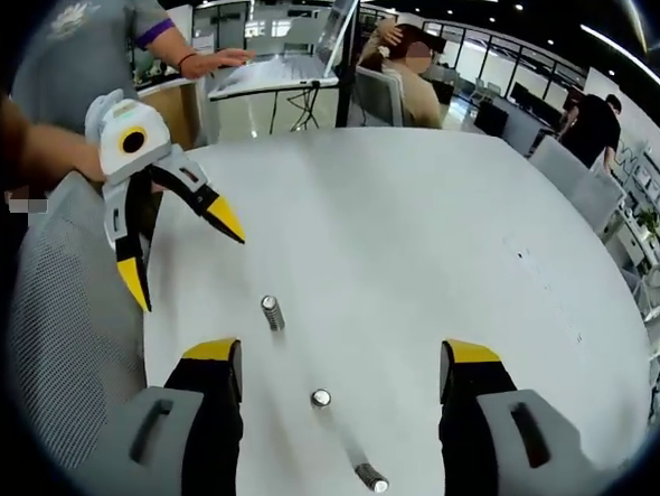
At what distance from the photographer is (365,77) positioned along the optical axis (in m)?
0.87

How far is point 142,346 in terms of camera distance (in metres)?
0.20

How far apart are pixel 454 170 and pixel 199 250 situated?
22.09 inches

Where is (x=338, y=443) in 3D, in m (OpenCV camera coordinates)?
(0.007, 0.182, 0.164)

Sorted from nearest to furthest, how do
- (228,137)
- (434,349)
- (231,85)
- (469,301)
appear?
(434,349) < (469,301) < (231,85) < (228,137)

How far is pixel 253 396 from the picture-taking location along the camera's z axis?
187 millimetres

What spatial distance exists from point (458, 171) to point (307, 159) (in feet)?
1.19

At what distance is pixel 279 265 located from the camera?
289 millimetres

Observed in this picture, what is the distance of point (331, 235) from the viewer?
32.8 centimetres

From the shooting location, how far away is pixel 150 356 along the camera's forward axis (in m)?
0.19

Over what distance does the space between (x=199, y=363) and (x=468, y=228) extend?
0.42m

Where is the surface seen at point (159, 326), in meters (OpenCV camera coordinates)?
(-0.202, 0.094, 0.216)

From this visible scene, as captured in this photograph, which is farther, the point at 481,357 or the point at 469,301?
the point at 469,301

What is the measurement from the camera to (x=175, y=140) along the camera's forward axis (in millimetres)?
1659

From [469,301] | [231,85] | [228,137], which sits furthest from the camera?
[228,137]

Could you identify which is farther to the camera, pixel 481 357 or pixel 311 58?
pixel 311 58

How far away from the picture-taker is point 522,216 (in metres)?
0.42

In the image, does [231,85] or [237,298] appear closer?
[237,298]

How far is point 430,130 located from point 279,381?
2.652 ft

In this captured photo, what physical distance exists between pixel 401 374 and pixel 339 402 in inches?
2.74

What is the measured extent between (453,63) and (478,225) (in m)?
5.86

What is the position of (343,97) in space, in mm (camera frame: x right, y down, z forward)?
(41, -449, 609)

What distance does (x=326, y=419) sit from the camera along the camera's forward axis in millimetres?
180
